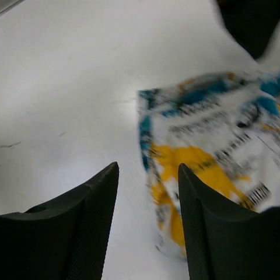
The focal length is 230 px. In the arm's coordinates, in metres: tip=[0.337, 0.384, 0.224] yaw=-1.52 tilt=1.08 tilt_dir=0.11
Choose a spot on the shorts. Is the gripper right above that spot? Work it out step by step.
Shorts: pixel (239, 152)
Spot straight below the gripper: (166, 177)
Gap right in the image: about 0.098 m
Gap up in the image: about 0.035 m
Image right, in the arm's axes = (cos(yaw), sin(yaw)) = (cos(-1.52), sin(-1.52)) = (0.051, -0.999)
Image up, in the arm's axes = (-sin(yaw), cos(yaw)) = (0.999, 0.051)
Move = gap right * image right + gap up * image up = 0.098 * (0.051, -0.999) + 0.035 * (0.999, 0.051) = (0.040, -0.096) m
New position = tip + move = (0.337, 0.384) + (0.040, -0.096) = (0.377, 0.288) m
Length of the move = sqrt(0.040^2 + (-0.096)^2) = 0.104 m
Lined up (within 0.02 m)? 0.104 >= 0.02, so no
